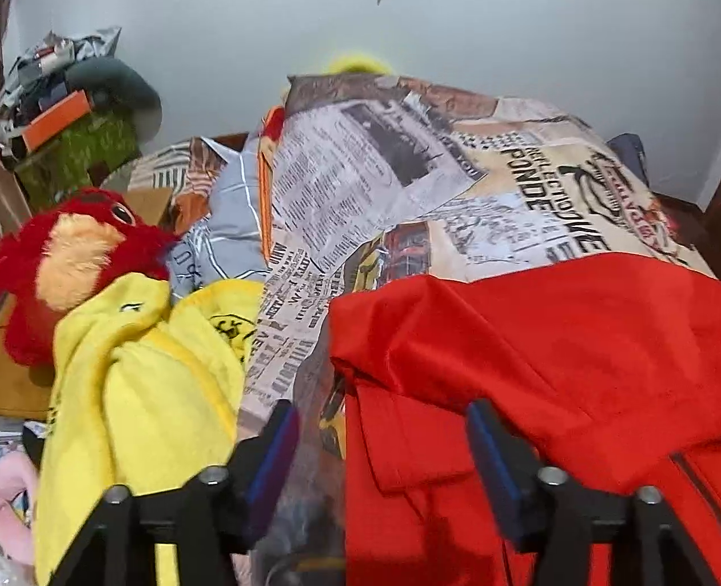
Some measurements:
lens-to-yellow garment at pixel (142, 383) distance: 24.2 cm.
which farther pixel (440, 297) or pixel (182, 108): Pixel (182, 108).
the yellow garment at pixel (142, 383) / the large red garment at pixel (554, 350) distance: 34.1 cm.
the large red garment at pixel (554, 350) depth (from camera): 25.4 cm.
pixel (612, 379) depth (from camera): 22.0 cm.
